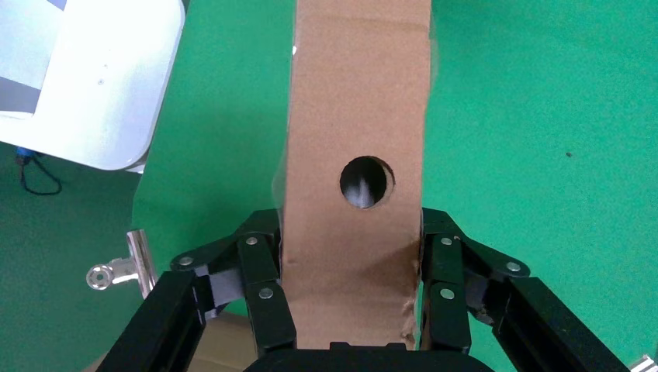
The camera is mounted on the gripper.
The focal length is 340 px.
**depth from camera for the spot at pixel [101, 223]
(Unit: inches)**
around 46.9 in

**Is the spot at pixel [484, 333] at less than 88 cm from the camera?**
yes

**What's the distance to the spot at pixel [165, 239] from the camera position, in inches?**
around 15.3 in

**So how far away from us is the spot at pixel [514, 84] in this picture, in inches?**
around 14.7 in

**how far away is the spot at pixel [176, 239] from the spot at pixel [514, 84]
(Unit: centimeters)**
around 41.9 cm

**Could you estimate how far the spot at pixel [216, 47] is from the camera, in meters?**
around 0.383 m

